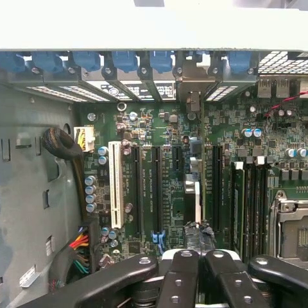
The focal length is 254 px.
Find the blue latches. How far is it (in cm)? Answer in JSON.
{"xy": [125, 63], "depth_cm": 13.2}
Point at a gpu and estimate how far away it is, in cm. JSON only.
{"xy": [195, 186], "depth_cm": 19.4}
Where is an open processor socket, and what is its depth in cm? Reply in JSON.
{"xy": [303, 234], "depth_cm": 26.9}
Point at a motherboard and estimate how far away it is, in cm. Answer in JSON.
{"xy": [282, 128], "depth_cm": 25.2}
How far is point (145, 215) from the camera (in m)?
0.26
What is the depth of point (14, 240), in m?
0.16
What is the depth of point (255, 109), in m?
0.24
